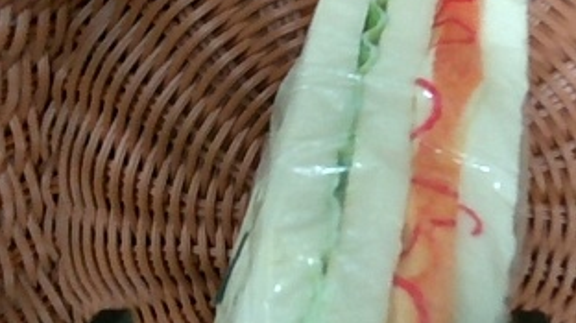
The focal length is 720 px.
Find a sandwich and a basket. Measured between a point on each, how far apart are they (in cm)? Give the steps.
Sandwich: at (384, 257), depth ≈ 13.1 cm
Basket: at (24, 54), depth ≈ 20.7 cm
Difference in the image plane ≈ 11.2 cm
Depth difference = 20.7 - 13.1 = 7.6 cm
Straight-line distance = √(difference in the image plane² + depth difference²) = √(11.2² + 7.6²) = 13.5 cm
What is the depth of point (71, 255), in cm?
22.5
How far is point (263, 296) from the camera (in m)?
0.13
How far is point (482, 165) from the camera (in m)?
0.15
